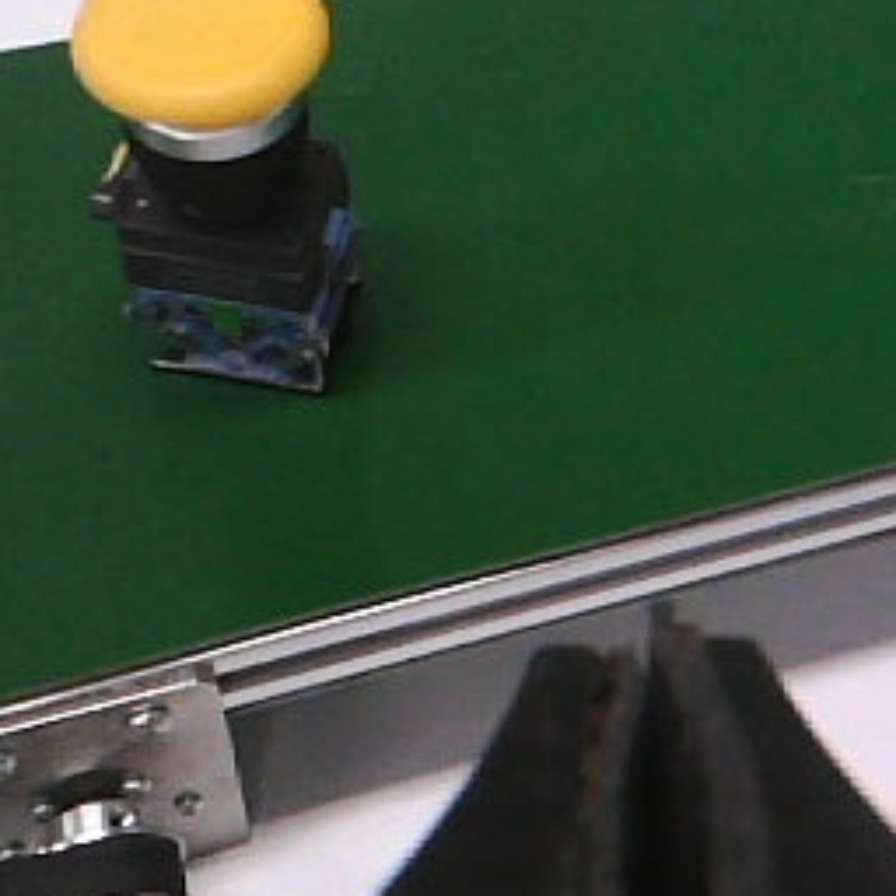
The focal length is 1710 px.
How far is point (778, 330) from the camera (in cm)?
32.7
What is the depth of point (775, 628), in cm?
36.7
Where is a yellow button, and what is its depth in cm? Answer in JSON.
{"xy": [201, 36], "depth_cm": 25.6}
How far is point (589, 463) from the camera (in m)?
0.306
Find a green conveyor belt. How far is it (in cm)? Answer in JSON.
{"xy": [754, 211], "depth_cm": 34.6}
